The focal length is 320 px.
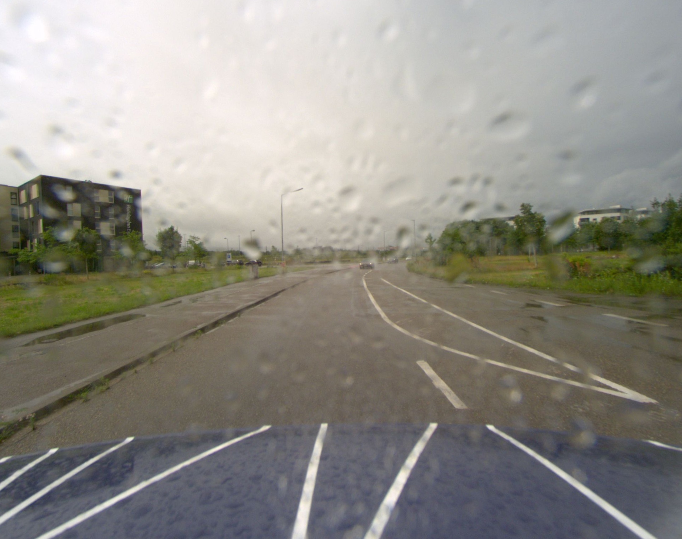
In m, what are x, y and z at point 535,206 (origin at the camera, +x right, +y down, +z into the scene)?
(16.55, -5.36, 28.52)

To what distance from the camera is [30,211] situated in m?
53.0

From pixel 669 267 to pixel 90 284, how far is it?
34242 millimetres

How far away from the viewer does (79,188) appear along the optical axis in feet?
176

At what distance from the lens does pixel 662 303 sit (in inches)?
489

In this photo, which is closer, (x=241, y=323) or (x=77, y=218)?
(x=241, y=323)

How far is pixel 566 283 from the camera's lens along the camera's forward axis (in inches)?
607

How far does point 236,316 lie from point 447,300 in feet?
27.4

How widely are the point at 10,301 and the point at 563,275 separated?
1008 inches

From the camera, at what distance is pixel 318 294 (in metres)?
14.7

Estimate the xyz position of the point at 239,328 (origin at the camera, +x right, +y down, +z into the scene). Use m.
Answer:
(-2.53, 1.46, 7.90)

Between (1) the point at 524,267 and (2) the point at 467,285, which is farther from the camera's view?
(1) the point at 524,267

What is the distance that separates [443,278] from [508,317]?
14.1 metres

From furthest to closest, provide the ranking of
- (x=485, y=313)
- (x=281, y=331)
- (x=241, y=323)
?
1. (x=485, y=313)
2. (x=241, y=323)
3. (x=281, y=331)

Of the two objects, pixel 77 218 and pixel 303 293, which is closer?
pixel 303 293

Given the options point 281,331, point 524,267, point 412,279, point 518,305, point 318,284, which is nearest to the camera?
point 281,331

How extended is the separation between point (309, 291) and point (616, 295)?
1276 centimetres

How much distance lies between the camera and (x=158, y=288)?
1883cm

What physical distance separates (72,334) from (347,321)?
6.70 meters

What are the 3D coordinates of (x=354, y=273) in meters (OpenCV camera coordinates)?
(1.34, 0.39, 35.19)

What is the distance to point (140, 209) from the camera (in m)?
62.5

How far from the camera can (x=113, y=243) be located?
192 feet

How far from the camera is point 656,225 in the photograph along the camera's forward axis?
15489 millimetres
